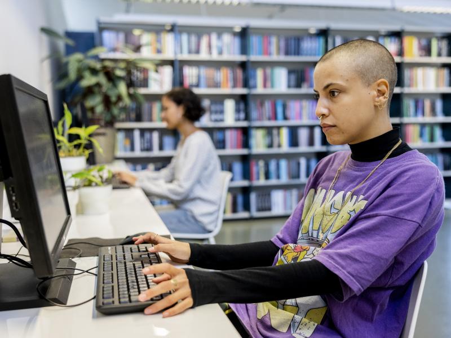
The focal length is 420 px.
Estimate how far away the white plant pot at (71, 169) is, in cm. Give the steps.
Endpoints: (72, 156), (72, 187)
Physical size ≈ 13.7 cm
Size in the image = 187 - 156 = 31 px
Depth = focal length * physical size / size in the image = 420 * 13.7 / 31 = 185.6 cm
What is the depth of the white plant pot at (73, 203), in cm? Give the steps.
Endpoints: (71, 189), (73, 217)
Physical size ≈ 11.0 cm
Size in the image = sqrt((73 - 71)^2 + (217 - 189)^2) = 28 px
Depth = focal length * physical size / size in the image = 420 * 11.0 / 28 = 165.0 cm
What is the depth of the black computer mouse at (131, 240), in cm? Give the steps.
Endpoints: (119, 244), (147, 233)
Physical size ≈ 8.8 cm
Size in the image = sqrt((147 - 119)^2 + (244 - 233)^2) = 30 px
Depth = focal length * physical size / size in the image = 420 * 8.8 / 30 = 123.2 cm
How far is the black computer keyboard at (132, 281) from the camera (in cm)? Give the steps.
Endpoints: (96, 293), (168, 293)
Physical size ≈ 15.1 cm
Size in the image = 168 - 96 = 72 px
Depth = focal length * physical size / size in the image = 420 * 15.1 / 72 = 88.1 cm
